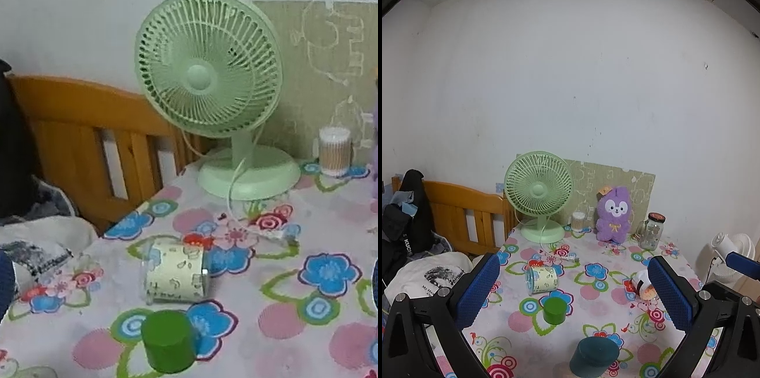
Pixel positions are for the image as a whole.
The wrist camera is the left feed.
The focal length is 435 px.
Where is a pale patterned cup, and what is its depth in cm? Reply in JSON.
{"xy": [175, 269], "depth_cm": 45.4}
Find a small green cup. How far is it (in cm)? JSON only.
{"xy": [168, 340], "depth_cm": 37.2}
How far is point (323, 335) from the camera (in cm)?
40.1
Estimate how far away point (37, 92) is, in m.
1.07
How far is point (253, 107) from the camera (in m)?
0.59
